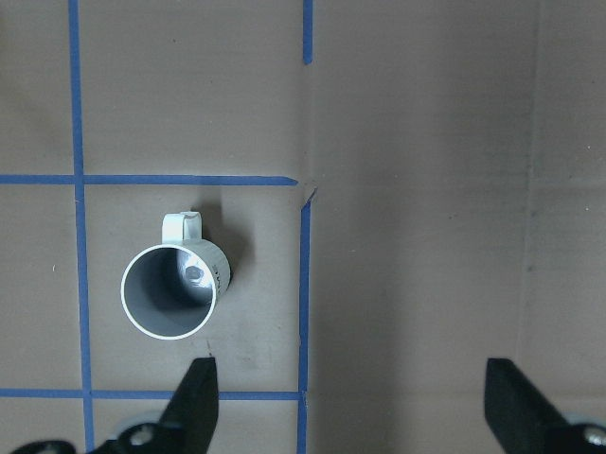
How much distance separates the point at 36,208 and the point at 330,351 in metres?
0.35

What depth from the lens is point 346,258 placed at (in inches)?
18.90

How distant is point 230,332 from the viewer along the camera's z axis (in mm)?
490

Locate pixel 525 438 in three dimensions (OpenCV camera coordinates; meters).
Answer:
(0.053, 0.053, 0.109)

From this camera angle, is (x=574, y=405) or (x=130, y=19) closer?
(x=130, y=19)

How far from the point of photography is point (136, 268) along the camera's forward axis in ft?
1.30

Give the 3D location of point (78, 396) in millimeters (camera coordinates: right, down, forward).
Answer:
(-263, 193, 498)

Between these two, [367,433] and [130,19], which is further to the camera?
[367,433]

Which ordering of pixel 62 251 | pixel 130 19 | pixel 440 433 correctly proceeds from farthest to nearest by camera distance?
pixel 440 433
pixel 62 251
pixel 130 19

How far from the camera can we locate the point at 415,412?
0.50m

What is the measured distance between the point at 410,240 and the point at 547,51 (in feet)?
0.79

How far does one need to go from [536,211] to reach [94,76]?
485 mm

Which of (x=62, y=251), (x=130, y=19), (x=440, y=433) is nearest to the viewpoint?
(x=130, y=19)

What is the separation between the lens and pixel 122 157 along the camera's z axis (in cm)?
46.4

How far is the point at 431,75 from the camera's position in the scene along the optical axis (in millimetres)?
455

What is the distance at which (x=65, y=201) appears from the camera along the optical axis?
469mm

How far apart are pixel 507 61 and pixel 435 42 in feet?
0.25

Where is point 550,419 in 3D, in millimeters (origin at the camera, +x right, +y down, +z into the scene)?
(57, 46, 104)

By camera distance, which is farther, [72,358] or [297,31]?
[72,358]

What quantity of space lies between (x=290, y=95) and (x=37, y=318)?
1.206ft

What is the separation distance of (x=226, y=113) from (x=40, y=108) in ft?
0.63

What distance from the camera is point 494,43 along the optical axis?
45.1 centimetres

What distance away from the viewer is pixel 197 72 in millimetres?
453
